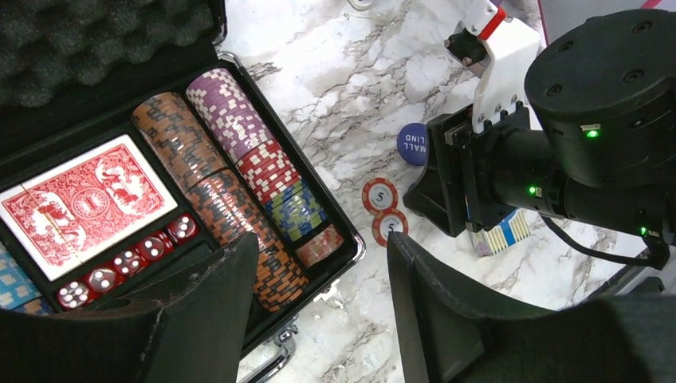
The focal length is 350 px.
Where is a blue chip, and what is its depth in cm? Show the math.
Location: (411, 140)
Opposite edges: (412, 123), (412, 164)
Span in the image = 164 - 123 = 41 px
Real span ≈ 4.6 cm
Depth = focal length · real span / span in the image = 350 · 4.6 / 41 = 39.3 cm
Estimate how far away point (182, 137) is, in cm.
24.6
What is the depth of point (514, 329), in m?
0.05
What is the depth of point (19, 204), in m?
0.22
